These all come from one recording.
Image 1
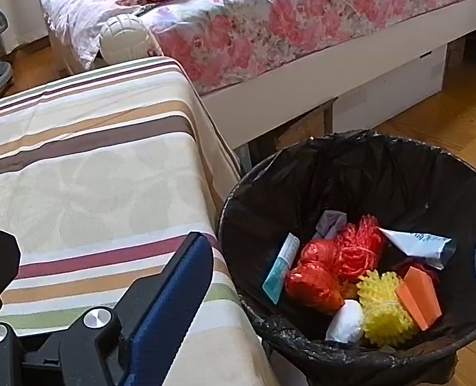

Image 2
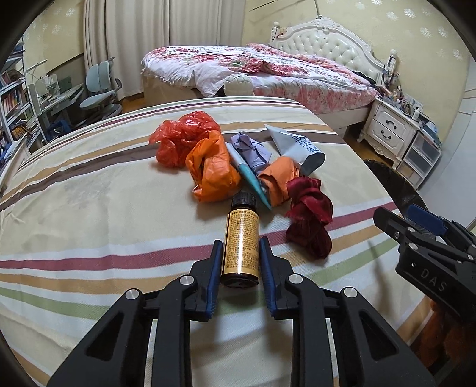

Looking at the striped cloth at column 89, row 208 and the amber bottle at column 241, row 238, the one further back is the striped cloth.
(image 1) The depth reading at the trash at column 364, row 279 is 0.37 m.
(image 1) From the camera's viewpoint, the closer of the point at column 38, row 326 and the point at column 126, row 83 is the point at column 38, row 326.
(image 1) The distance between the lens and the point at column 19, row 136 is 0.39 m.
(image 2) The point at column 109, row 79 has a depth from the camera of 1.37 m.
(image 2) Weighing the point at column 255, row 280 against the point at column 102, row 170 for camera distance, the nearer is the point at column 255, row 280.
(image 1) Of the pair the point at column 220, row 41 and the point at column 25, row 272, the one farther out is the point at column 220, row 41.
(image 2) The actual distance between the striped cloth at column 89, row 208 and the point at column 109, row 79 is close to 2.34 m.
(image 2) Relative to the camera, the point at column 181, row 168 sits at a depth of 0.18 m.
